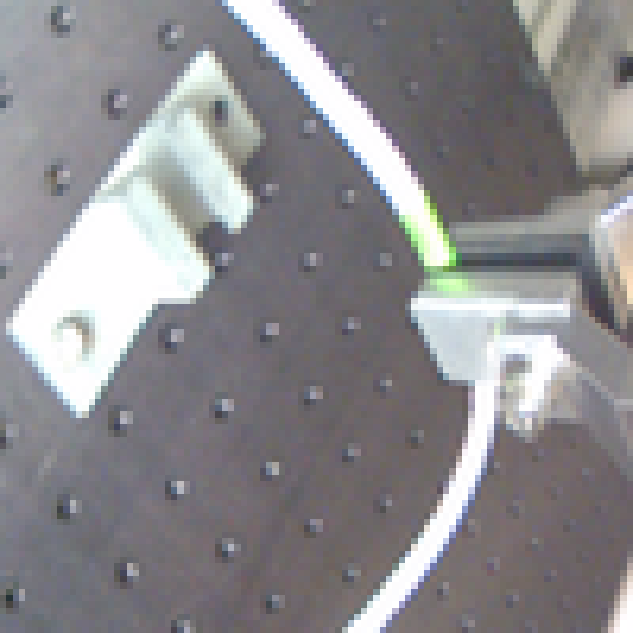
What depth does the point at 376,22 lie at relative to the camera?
24.1 cm

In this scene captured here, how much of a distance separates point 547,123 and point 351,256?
14.0 centimetres

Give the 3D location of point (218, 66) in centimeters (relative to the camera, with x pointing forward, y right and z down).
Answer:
(19.4, -3.0, -5.7)

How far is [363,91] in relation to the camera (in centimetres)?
23.4

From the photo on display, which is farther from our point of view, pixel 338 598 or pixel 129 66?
pixel 338 598

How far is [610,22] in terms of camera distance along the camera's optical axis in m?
1.030

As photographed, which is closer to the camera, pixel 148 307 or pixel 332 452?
pixel 148 307

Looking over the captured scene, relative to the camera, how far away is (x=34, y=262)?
0.164 metres

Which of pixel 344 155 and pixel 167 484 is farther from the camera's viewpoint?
pixel 344 155

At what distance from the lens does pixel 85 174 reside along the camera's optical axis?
0.172 metres

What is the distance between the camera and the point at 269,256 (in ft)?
0.687

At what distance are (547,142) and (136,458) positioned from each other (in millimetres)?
228

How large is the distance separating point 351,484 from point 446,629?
0.077 meters

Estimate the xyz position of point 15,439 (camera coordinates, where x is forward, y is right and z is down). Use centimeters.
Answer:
(16.1, -7.8, 2.4)

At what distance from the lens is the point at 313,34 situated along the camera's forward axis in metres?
0.219

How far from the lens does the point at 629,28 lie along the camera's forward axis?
108.0cm

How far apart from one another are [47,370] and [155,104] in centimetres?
6.5

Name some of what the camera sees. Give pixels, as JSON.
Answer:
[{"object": "cable", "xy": [452, 496]}]
